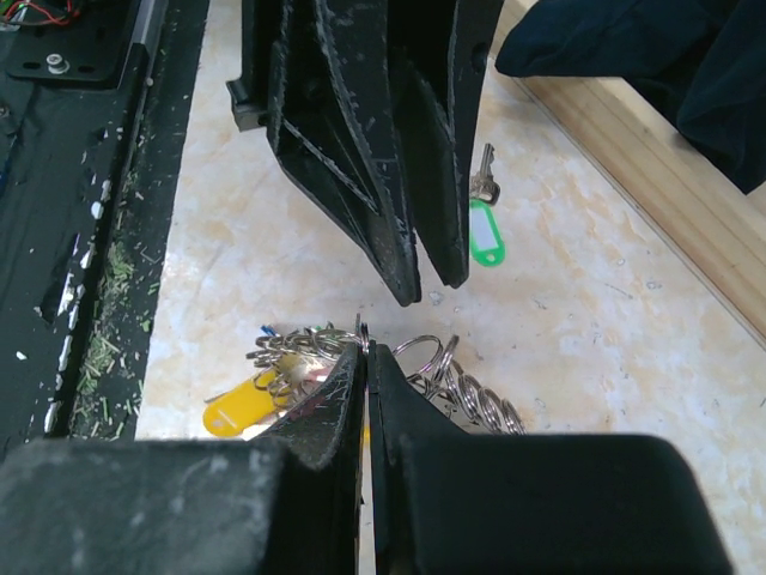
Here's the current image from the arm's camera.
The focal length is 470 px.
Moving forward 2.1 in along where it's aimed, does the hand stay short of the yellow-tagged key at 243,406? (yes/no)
No
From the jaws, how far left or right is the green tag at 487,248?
From here, 7.2 cm to the right.
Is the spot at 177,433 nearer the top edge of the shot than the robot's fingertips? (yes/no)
No.
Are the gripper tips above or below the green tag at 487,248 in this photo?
In the photo, the gripper tips are below the green tag at 487,248.
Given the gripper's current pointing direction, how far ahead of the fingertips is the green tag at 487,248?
Something like 13.5 cm.
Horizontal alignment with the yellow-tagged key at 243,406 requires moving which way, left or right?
Left, no doubt.
